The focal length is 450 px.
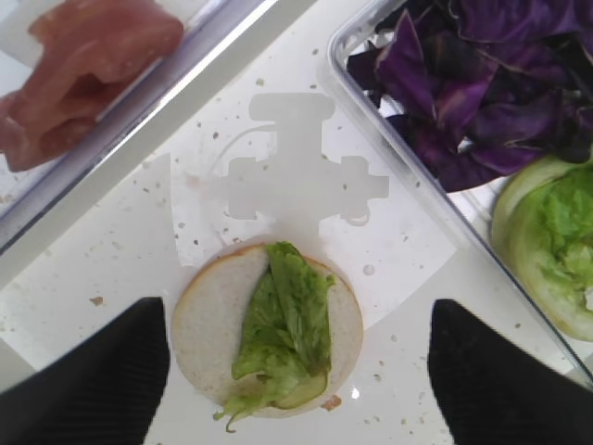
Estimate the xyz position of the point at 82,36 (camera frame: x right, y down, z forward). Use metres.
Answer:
(-0.072, -0.057, 0.151)

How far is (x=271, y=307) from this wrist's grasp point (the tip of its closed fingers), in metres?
0.096

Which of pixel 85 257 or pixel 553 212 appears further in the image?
pixel 85 257

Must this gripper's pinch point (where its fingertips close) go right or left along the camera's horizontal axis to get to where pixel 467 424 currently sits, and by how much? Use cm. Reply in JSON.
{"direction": "right", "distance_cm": 3.6}

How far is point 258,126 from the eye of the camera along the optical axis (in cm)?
22.0

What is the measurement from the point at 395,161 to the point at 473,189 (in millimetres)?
42

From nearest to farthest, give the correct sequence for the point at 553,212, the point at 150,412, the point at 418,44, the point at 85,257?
the point at 150,412 < the point at 418,44 < the point at 553,212 < the point at 85,257

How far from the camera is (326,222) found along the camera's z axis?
0.755 ft

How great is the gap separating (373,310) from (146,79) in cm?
15.8

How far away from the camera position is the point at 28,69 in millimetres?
213

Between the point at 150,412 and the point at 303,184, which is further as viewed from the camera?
the point at 303,184

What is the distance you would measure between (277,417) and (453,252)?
0.417 ft

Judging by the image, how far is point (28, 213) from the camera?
207 millimetres

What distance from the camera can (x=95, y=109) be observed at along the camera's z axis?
0.609ft

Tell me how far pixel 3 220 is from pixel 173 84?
0.109m

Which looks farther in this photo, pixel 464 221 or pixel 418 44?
pixel 464 221

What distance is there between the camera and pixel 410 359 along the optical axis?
0.247 meters

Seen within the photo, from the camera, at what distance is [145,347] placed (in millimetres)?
104

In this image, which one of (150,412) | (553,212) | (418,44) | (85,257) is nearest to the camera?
(150,412)

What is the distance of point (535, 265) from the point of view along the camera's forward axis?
0.198 meters

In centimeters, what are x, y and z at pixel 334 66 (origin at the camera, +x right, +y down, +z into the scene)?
(1.7, -6.7, 21.4)

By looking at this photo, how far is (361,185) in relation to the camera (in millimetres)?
227

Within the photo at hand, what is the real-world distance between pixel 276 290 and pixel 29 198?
12.4 centimetres

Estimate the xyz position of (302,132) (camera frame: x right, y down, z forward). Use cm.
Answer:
(0.2, -3.7, 22.1)

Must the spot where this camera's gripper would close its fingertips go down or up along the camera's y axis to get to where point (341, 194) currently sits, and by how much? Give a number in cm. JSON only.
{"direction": "up", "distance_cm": 4.0}

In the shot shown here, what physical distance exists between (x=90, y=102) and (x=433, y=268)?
0.583 ft

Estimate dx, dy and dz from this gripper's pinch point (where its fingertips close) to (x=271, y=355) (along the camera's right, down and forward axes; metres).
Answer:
(-0.013, 0.036, 0.093)
